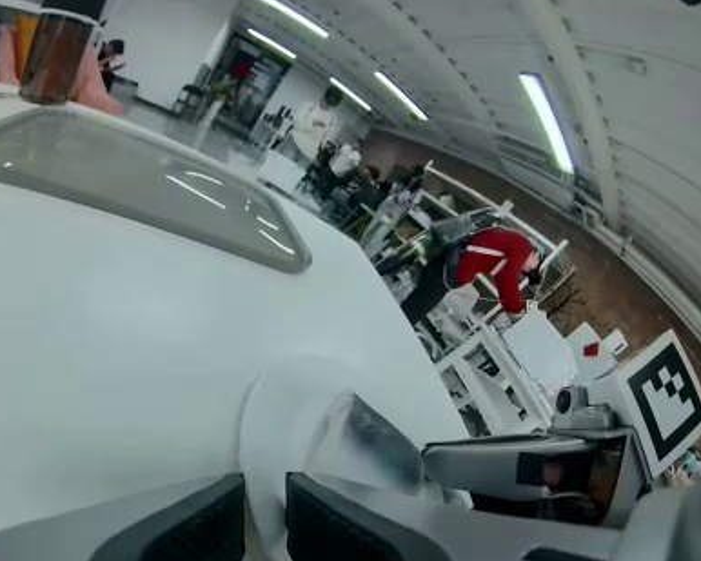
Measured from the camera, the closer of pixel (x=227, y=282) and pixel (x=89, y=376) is pixel (x=89, y=376).
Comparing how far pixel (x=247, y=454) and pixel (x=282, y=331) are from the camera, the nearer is pixel (x=247, y=454).
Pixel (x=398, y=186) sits 4218 millimeters from the camera.
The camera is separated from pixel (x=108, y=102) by 1040 millimeters.
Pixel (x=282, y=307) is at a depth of 220 millimeters.
